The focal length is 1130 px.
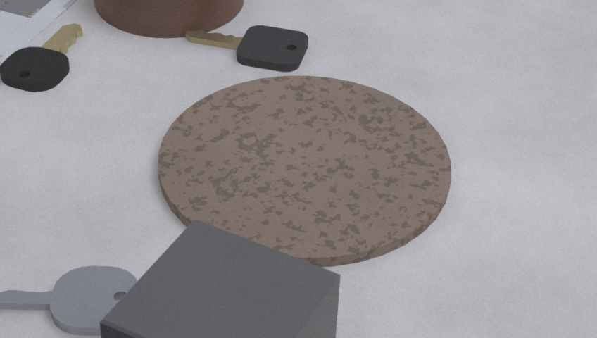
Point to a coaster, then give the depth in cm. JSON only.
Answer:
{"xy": [307, 167], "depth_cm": 37.3}

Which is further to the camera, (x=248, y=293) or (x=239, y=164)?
(x=239, y=164)

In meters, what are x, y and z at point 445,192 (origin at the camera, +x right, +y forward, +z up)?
(0.047, 0.365, -0.008)

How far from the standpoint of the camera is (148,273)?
0.28 meters

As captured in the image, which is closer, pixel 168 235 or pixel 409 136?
pixel 168 235

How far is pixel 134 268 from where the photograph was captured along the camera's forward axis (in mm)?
339

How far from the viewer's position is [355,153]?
1.246 ft

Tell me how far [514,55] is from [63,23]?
177mm

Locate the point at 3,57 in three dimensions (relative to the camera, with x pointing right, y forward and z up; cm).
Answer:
(-11.1, 42.5, 4.2)

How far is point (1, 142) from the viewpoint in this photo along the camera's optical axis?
38.5 cm

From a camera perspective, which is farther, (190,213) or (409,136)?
(409,136)

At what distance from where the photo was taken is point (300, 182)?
1.204 feet

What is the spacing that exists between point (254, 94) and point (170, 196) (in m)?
0.06

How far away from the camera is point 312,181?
1.206 ft

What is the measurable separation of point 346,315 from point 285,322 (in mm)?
64

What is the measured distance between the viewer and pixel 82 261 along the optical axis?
0.34m

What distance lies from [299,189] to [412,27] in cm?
11.7

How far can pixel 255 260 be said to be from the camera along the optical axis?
28.2cm
